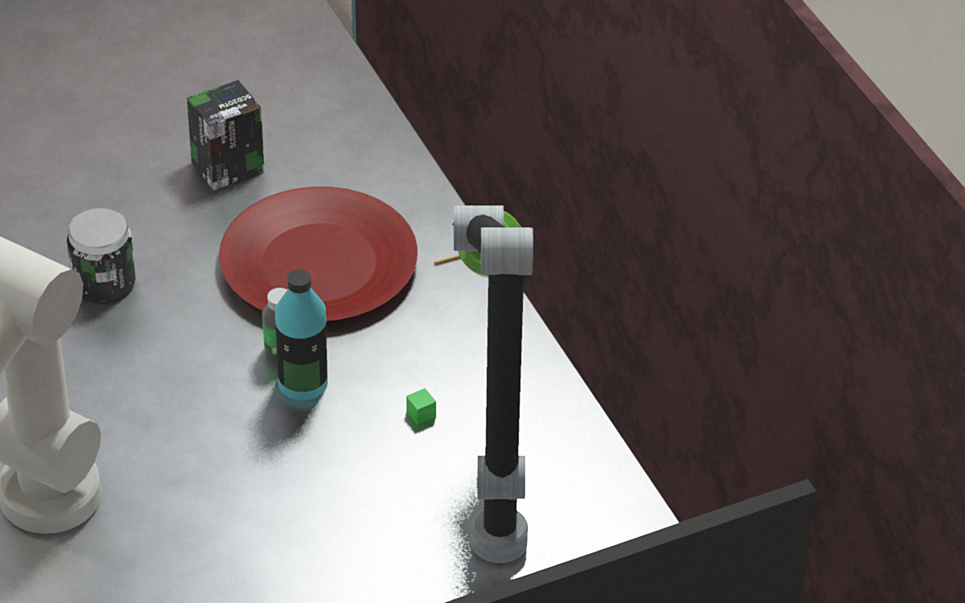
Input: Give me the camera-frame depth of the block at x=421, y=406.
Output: Roughly 11.9 ft from the viewpoint.
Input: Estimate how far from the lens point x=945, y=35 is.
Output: Looks like 17.6 ft.
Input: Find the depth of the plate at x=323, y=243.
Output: 12.7 ft, roughly.
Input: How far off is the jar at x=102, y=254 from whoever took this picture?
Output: The jar at x=102, y=254 sits about 12.2 ft away.
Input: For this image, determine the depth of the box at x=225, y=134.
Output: 12.8 ft from the camera.
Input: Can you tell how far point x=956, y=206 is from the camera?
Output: Close to 10.4 ft.
